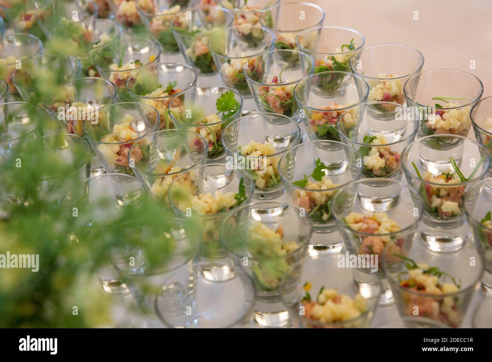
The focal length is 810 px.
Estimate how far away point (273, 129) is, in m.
0.667
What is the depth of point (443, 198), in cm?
55.9
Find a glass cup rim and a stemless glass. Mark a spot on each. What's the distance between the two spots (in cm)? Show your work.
Glass cup rim: pixel (430, 294), depth ≈ 46.9 cm
Stemless glass: pixel (267, 250), depth ≈ 53.4 cm
Difference across the image ≈ 9.6 cm
Depth difference = 53.4 - 46.9 = 6.5 cm
Distance = √(difference across the image² + depth difference²) = √(9.6² + 6.5²) = 11.6 cm
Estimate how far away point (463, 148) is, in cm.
61.6
